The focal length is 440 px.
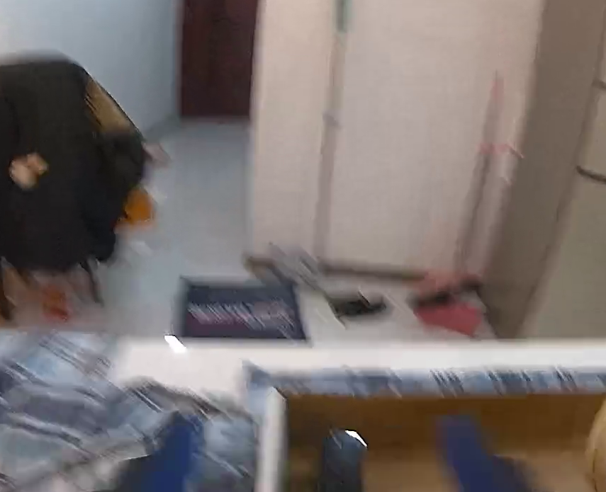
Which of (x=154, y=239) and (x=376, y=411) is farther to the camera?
(x=154, y=239)

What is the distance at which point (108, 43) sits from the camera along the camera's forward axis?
8.419ft

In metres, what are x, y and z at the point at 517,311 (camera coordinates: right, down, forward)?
(0.707, 0.200, 1.302)

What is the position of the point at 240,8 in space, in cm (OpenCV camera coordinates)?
(-58.6, -221.3, 358.4)

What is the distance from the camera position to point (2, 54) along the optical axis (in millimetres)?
1544

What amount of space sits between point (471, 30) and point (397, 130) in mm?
453

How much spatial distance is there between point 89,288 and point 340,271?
977mm

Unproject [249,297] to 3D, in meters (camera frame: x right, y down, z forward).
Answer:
(-0.196, 0.185, 1.565)

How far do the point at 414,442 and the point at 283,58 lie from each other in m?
1.40

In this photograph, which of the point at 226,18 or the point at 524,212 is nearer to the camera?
the point at 524,212

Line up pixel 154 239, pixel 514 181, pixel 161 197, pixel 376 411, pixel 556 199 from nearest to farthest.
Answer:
pixel 376 411
pixel 556 199
pixel 514 181
pixel 154 239
pixel 161 197

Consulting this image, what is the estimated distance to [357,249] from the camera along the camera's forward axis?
1673 millimetres

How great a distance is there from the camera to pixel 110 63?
2.67 meters

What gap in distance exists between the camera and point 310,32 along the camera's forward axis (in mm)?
1336

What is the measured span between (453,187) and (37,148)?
136.9 centimetres

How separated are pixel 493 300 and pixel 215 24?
11.545ft

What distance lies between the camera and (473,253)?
1633mm

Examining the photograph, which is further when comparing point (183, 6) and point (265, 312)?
point (183, 6)

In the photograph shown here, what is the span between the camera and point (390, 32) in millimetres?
1311

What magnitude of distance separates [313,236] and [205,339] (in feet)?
1.90

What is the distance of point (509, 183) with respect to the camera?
1.47 meters

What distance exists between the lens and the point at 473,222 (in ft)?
4.50

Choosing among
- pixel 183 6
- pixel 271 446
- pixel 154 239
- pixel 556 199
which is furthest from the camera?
pixel 183 6
